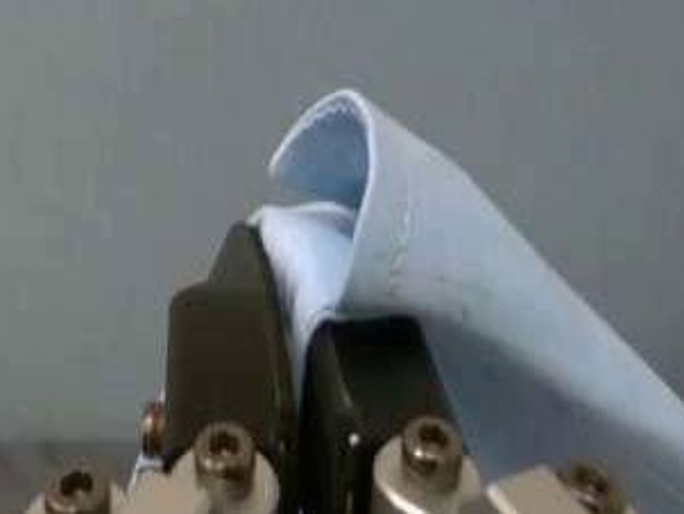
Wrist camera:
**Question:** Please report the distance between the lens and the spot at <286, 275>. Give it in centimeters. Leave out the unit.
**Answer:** 12.5

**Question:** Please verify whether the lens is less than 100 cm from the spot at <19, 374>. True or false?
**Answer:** True

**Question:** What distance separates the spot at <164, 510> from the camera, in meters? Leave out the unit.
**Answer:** 0.077

